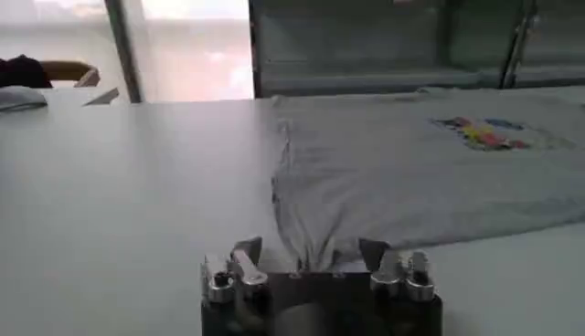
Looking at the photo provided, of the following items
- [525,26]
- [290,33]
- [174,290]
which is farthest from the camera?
[290,33]

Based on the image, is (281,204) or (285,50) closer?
(281,204)

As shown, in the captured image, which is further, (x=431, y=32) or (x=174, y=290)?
(x=431, y=32)

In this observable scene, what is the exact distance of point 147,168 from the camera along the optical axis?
0.361 metres

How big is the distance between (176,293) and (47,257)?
11.7cm

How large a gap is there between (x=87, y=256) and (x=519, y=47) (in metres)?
1.403

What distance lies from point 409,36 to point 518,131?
122.2 cm

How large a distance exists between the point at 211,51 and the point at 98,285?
1607 millimetres

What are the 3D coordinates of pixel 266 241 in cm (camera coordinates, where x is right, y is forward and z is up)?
(-2.2, 24.1, -5.6)

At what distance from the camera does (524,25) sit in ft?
3.461

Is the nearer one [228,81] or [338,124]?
[338,124]

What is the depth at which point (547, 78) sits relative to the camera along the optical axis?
1.265 metres

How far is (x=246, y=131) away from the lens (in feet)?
1.545

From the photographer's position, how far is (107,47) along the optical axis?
159.6cm

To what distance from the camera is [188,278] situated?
209 mm

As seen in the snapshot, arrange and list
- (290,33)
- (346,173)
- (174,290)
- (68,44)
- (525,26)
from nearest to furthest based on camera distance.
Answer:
(174,290)
(346,173)
(525,26)
(290,33)
(68,44)

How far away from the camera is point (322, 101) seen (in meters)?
0.619

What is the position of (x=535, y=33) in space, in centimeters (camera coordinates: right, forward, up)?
(125.0, 154.8, 71.7)

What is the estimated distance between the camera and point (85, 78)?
1.253 metres

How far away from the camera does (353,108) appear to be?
1.887ft

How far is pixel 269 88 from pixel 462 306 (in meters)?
1.068

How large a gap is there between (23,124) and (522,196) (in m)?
0.732

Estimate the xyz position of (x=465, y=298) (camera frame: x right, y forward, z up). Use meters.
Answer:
(0.109, 0.190, -0.080)
